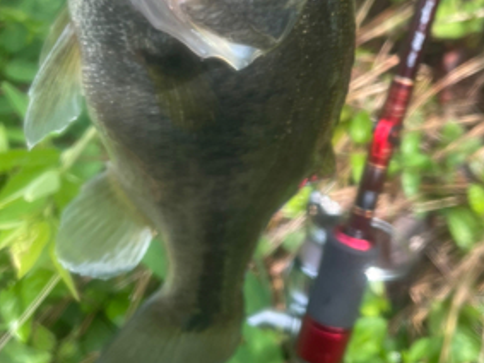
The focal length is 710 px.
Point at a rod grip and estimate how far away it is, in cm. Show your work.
Pixel: (341, 279)
Opposite edges: (329, 326), (351, 237)
Apparent size = sqrt((351 - 329)^2 + (326 - 237)^2) = 92 px
Actual size: about 4.5 cm
Depth = focal length * actual size / apparent size = 710 * 4.5 / 92 = 34.7 cm
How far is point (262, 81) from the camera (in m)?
0.27
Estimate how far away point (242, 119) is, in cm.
27.8
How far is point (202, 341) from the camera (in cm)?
35.1
